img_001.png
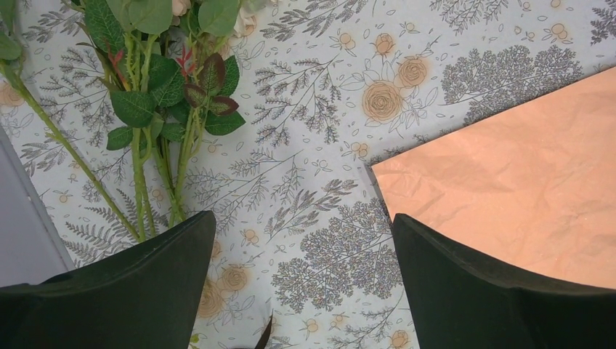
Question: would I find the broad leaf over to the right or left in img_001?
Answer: Left

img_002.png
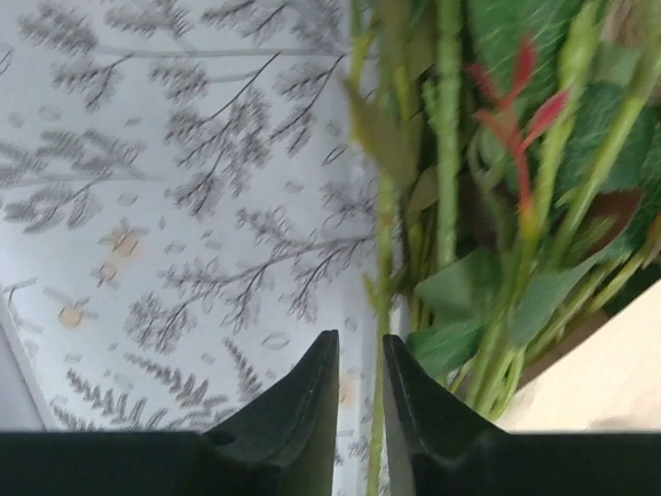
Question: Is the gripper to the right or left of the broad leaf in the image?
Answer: Left

